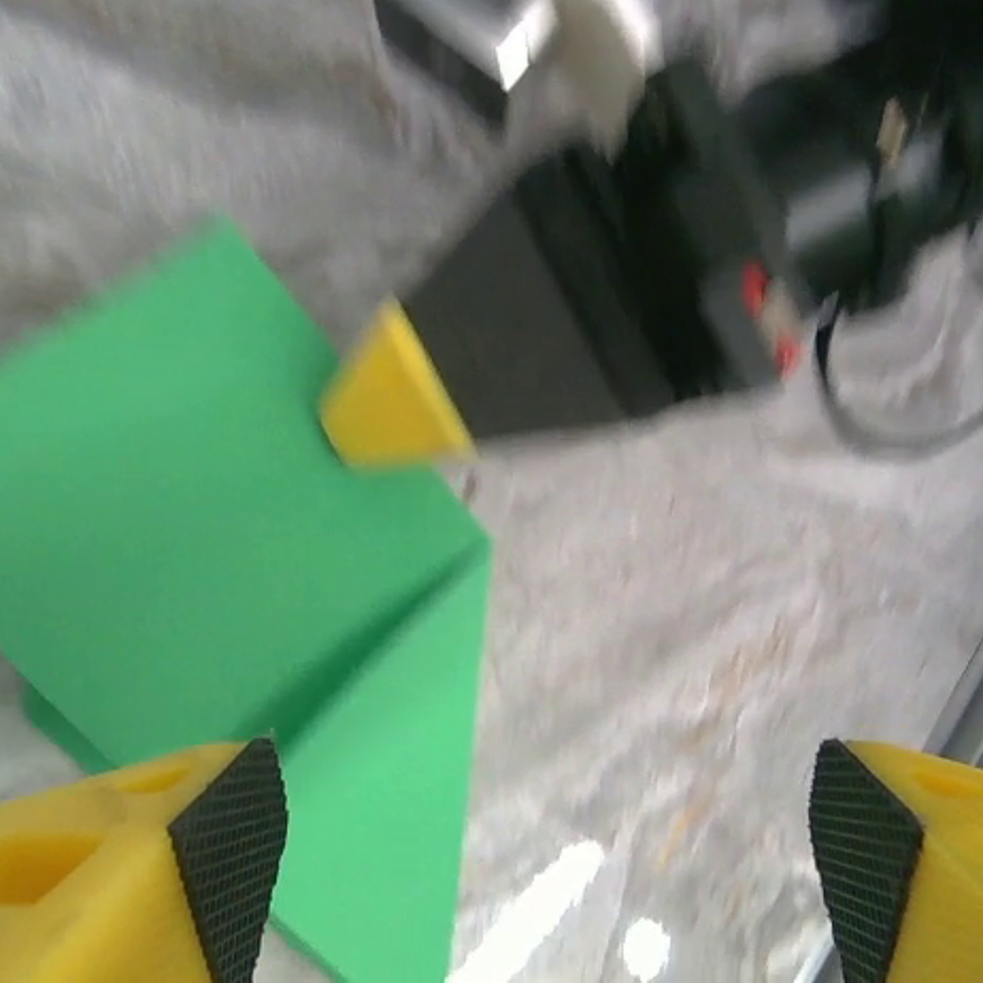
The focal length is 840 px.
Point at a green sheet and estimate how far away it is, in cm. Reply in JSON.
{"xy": [130, 503], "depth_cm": 17.5}
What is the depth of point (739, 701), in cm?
31.0
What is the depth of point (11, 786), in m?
0.191
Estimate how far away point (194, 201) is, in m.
0.271
